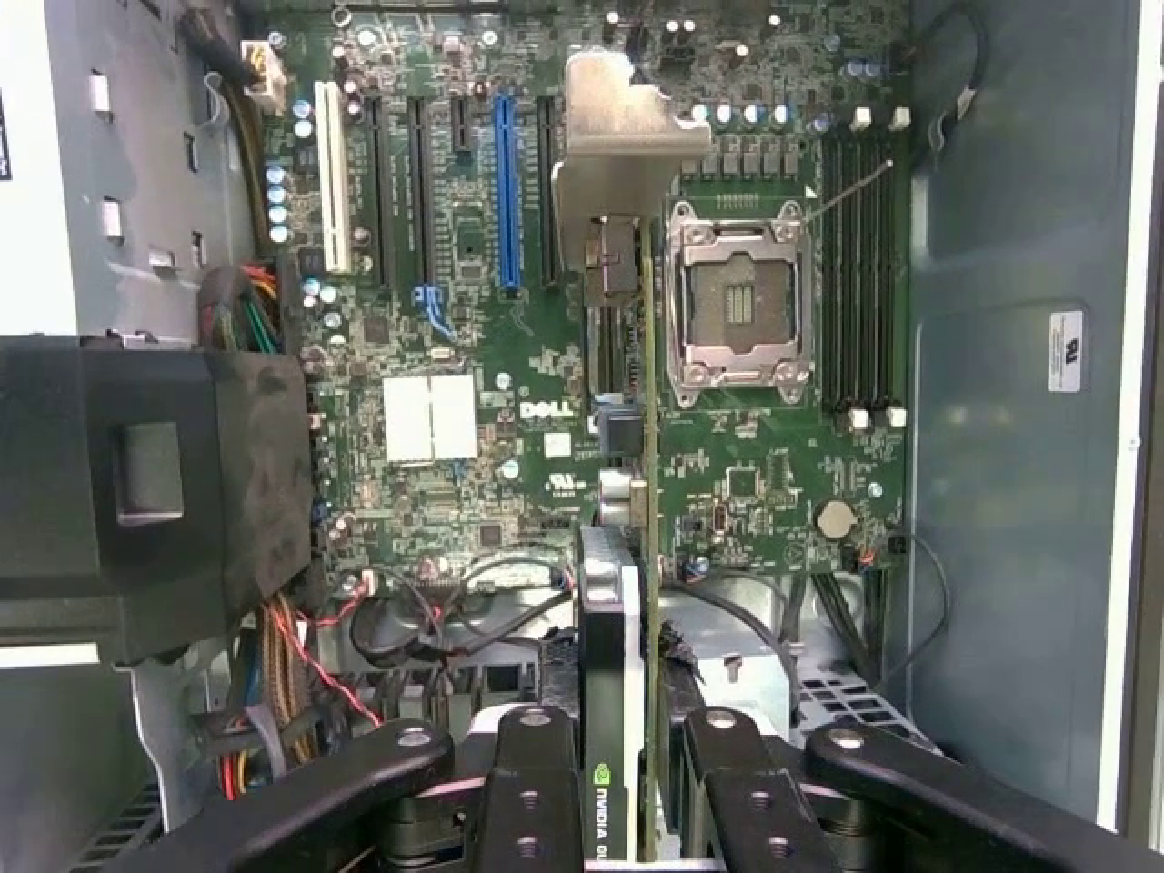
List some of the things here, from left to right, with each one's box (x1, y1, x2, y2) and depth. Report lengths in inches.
- green motherboard: [264, 0, 908, 580]; 14.1 in
- silver cpu socket: [664, 202, 813, 407]; 14.3 in

